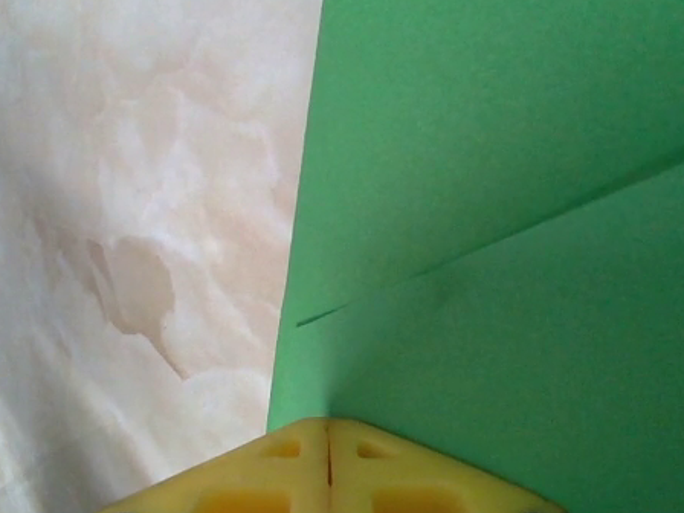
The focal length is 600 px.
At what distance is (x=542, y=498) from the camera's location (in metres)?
0.07

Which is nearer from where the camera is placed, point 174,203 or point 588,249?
point 588,249

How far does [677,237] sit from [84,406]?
166 mm

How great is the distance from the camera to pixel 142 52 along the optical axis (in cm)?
11.1

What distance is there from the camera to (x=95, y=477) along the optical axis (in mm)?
182

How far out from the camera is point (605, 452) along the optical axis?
0.06 metres

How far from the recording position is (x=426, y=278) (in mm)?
75

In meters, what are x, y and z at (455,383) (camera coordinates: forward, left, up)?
(0.075, -0.014, -0.016)

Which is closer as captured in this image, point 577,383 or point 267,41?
point 577,383

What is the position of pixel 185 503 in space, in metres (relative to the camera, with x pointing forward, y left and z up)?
(0.068, 0.018, -0.028)

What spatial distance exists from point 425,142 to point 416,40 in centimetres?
1.2

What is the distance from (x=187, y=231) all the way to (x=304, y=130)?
0.130 feet

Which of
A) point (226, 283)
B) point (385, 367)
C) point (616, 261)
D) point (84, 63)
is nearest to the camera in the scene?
point (616, 261)

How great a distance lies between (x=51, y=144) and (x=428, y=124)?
11.9cm

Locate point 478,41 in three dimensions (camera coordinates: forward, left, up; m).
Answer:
(0.063, -0.014, 0.023)

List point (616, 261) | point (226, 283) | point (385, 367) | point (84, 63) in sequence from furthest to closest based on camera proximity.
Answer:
point (84, 63)
point (226, 283)
point (385, 367)
point (616, 261)

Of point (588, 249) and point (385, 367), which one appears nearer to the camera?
point (588, 249)

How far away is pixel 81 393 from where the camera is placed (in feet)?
0.57

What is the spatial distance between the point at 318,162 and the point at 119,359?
91 mm

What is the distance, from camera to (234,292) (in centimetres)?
10.8

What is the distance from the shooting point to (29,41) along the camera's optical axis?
14.7 centimetres

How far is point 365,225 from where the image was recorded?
0.265 ft

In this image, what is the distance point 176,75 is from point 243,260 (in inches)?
1.39
